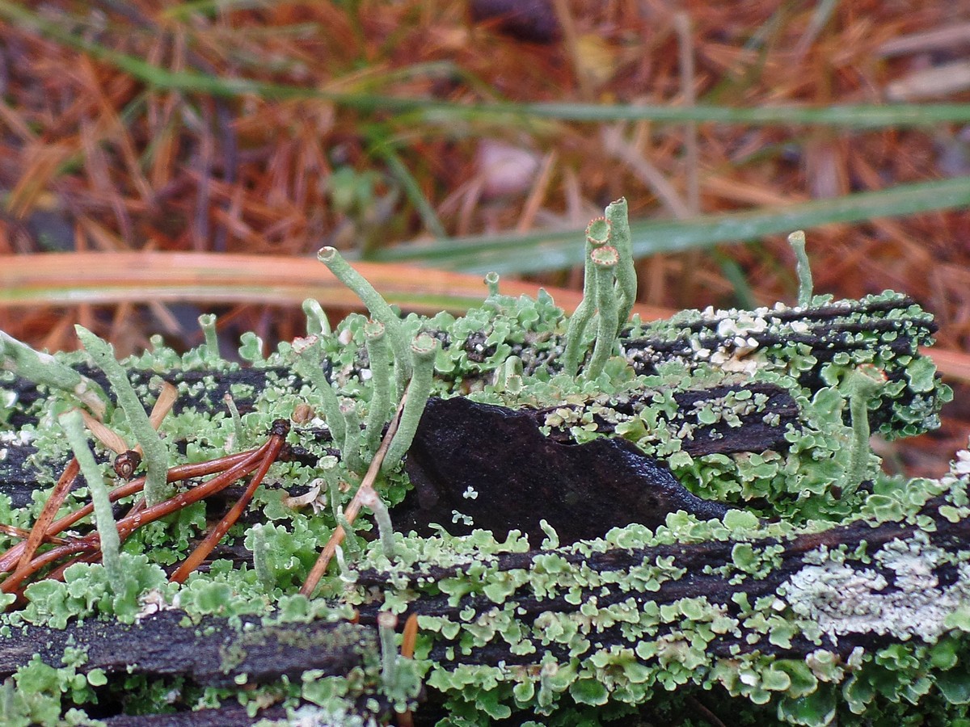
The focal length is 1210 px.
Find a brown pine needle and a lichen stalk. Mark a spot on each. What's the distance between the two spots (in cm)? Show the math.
Brown pine needle: pixel (352, 506), depth ≈ 14.5 cm
Lichen stalk: pixel (98, 500), depth ≈ 13.1 cm
Difference across the image ≈ 2.6 cm
Depth difference = 14.5 - 13.1 = 1.4 cm
Distance = √(difference across the image² + depth difference²) = √(2.6² + 1.4²) = 3.0 cm
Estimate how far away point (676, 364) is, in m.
0.16
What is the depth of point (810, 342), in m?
0.16
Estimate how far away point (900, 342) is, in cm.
16.0
